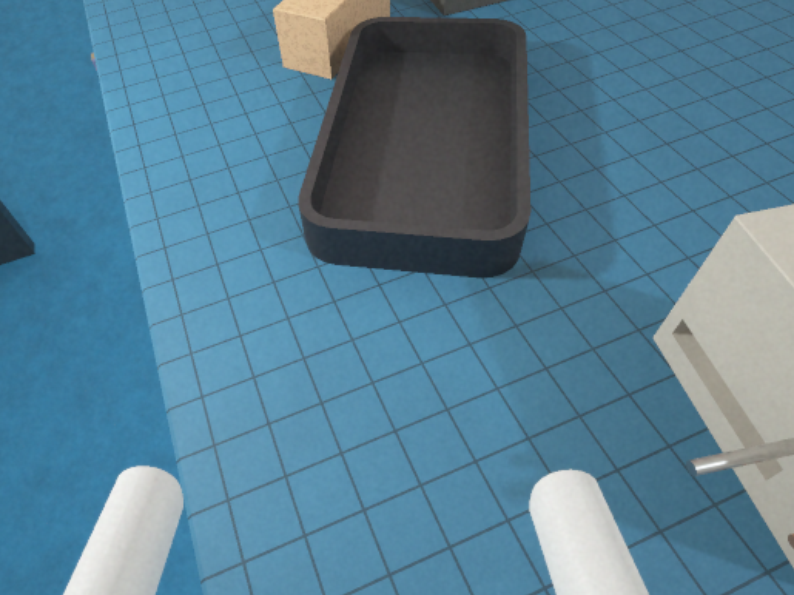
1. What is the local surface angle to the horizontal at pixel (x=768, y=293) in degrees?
90 deg
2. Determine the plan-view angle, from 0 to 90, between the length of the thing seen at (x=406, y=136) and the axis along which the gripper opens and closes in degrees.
81 deg
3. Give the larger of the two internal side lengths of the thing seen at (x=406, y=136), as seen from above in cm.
17 centimeters
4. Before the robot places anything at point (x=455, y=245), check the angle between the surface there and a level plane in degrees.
89 deg
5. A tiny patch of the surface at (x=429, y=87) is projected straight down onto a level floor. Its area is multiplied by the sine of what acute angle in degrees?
90 deg
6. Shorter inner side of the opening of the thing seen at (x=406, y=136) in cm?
9 centimeters
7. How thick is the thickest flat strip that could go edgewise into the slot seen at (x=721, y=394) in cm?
1 centimeter
